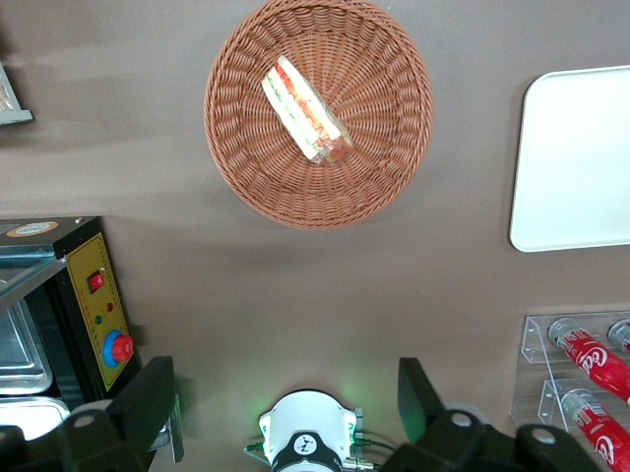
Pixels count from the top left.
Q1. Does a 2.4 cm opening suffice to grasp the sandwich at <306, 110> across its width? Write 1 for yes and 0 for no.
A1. 0

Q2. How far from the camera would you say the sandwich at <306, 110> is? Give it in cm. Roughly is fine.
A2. 44 cm.

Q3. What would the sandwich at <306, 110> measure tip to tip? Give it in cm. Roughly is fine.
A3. 14 cm.

